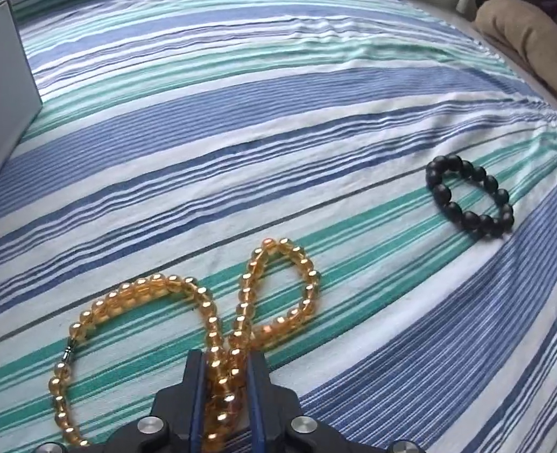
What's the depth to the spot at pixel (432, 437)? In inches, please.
4

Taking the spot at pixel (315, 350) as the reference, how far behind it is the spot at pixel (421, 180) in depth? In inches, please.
3

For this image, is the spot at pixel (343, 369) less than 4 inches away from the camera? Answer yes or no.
No.

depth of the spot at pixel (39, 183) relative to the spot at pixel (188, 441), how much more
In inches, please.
4

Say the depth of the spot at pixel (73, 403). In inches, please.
4

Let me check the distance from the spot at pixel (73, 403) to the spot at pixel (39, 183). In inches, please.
5

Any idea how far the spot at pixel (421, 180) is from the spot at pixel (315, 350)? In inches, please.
5

